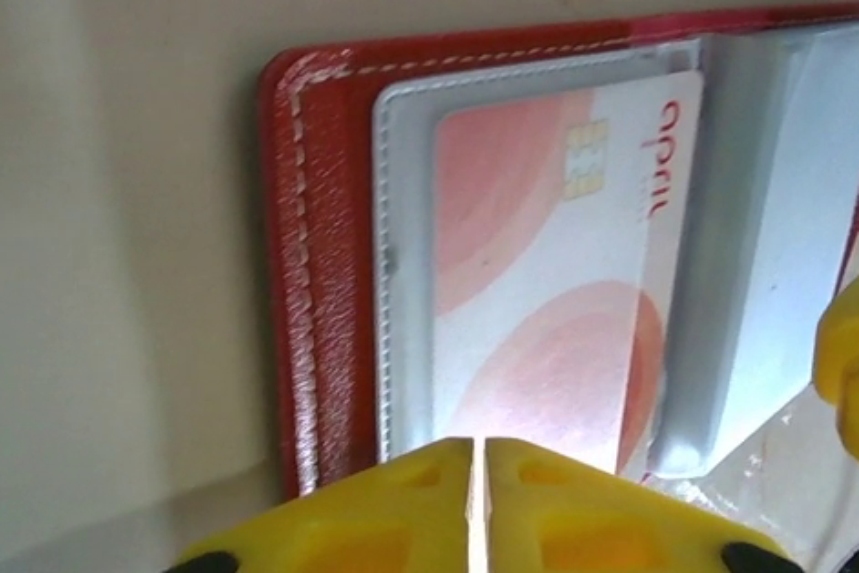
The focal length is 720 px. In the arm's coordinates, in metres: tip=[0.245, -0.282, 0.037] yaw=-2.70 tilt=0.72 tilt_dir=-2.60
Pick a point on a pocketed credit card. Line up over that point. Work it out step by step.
Pocketed credit card: pixel (558, 283)
Where the gripper would land: (441, 443)
Gap right in the image ≈ 0.022 m
Gap up in the image ≈ 0.017 m
Image right, in the arm's axes = (cos(yaw), sin(yaw)) = (cos(-2.70), sin(-2.70)) = (-0.904, -0.427)
Image up, in the arm's axes = (-sin(yaw), cos(yaw)) = (0.427, -0.904)
Move = gap right * image right + gap up * image up = 0.022 * (-0.904, -0.427) + 0.017 * (0.427, -0.904) = (-0.013, -0.025) m
New position = tip + move = (0.245, -0.282) + (-0.013, -0.025) = (0.232, -0.307) m
Distance to move = sqrt((-0.013)^2 + (-0.025)^2) = 0.028 m
Lined up to begin with (within 0.02 m)? 0.028 >= 0.02, so no
